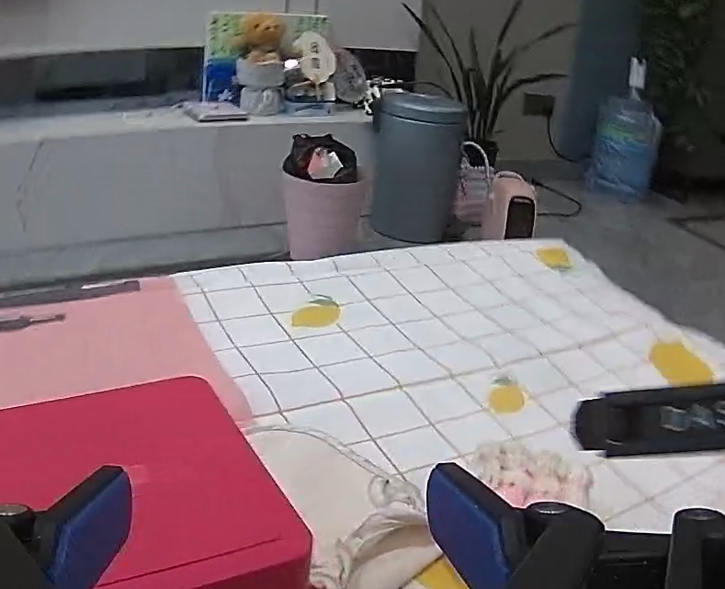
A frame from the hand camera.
depth at point (264,252)	5.7 feet
point (264,252) ↔ point (658,187) distance	6.4 feet
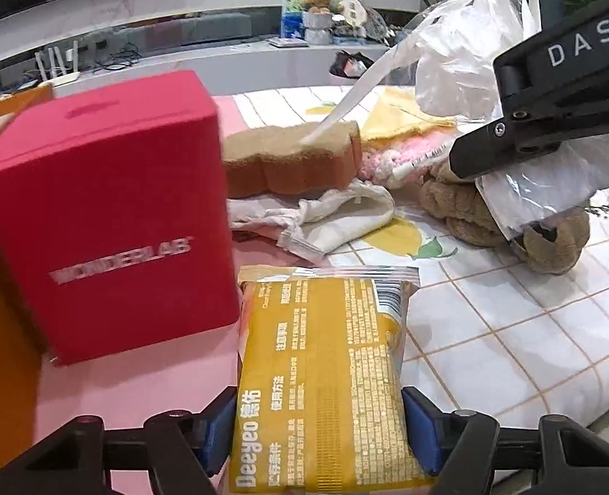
depth at point (148,59)	5.1 feet
point (148,59) ↔ point (405,254) distance	5.6 feet
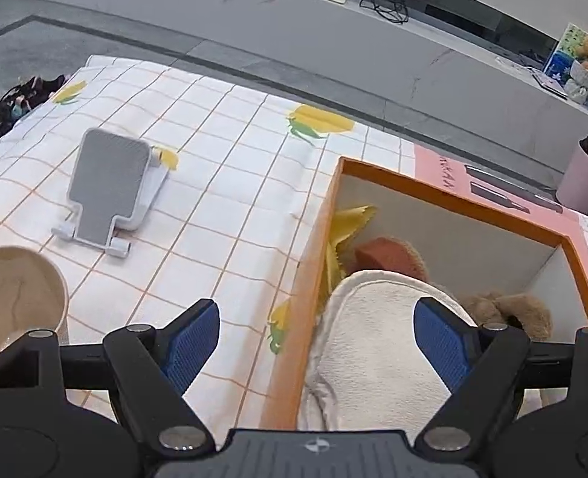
depth at point (224,361)	1.0 feet
point (45,349) ↔ point (367,98) distance	5.5 feet
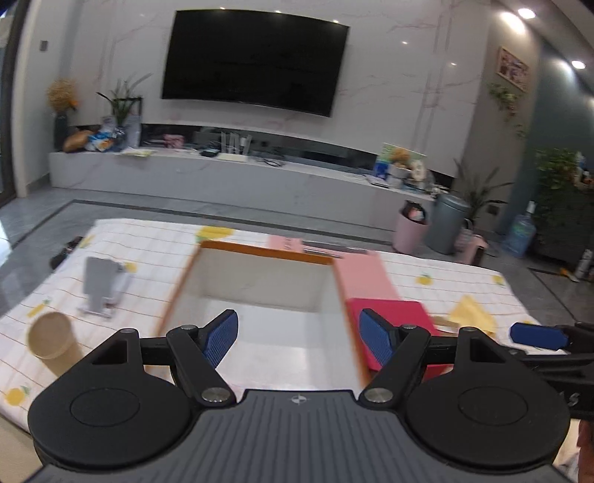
depth at point (155,66)	4.8 feet
point (216,267) ↔ point (292,346) distance	0.6 feet
